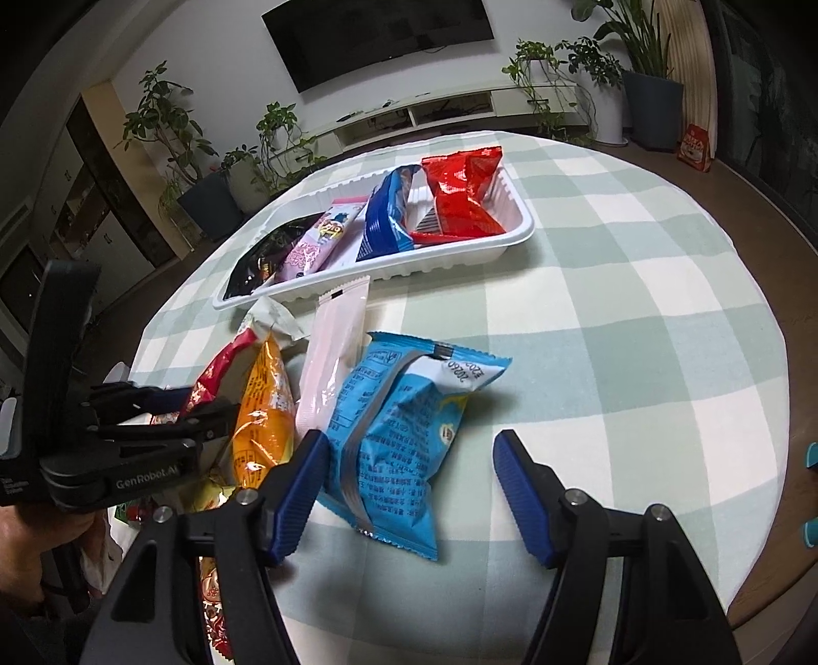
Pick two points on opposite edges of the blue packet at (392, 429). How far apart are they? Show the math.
Real size ≈ 4.9 cm
Edge pixels: (335, 408), (448, 451)
Size in pixels = √((448 - 335)² + (451 - 408)²) = 121 px
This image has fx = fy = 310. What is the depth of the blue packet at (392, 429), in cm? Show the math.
Depth = focal length × real size / size in pixels = 310 × 4.9 / 121 = 12.6 cm
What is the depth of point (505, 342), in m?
0.160
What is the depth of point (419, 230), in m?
0.217
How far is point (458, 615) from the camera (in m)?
0.089
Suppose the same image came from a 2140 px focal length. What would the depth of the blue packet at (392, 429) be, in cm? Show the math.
Depth = focal length × real size / size in pixels = 2140 × 4.9 / 121 = 86.7 cm
